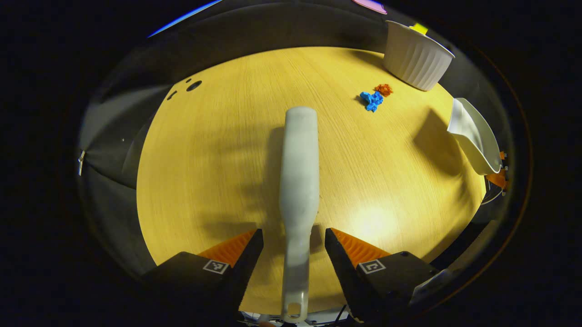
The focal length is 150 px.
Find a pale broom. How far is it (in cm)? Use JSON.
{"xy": [298, 159], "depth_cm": 12.4}
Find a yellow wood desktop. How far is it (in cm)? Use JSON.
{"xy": [218, 150], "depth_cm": 19.9}
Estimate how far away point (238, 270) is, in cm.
6.5
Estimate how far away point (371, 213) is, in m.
0.161
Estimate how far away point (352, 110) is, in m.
0.203
